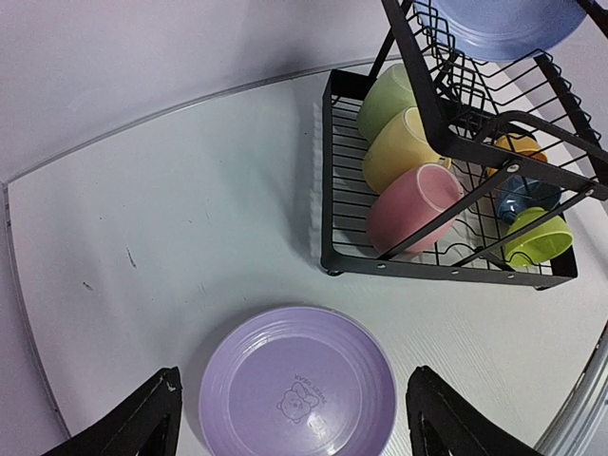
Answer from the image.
Kindly provide the distance between the spot at pixel (224, 171) and the rack at pixel (446, 271).
[a] 37 mm
[b] 75 mm
[c] 149 mm
[d] 298 mm
Answer: d
How far back from the lens is the rack at pixel (446, 271)?
[a] 341 mm
[b] 666 mm
Answer: a
How far does the spot at pixel (391, 386) lie from the point of view of this shot?
[a] 596 mm
[b] 297 mm
[c] 148 mm
[d] 1198 mm
Answer: b
Given 200 mm, is the spot at pixel (224, 171) nearer the camera than that?
[a] No
[b] Yes
Answer: a
Camera-to-spot at pixel (362, 313) range?
[a] 234 mm
[b] 359 mm
[c] 550 mm
Answer: b
I'd like the distance from the camera to the spot at pixel (60, 278).
[a] 472 mm
[b] 200 mm
[c] 130 mm
[d] 307 mm
Answer: d
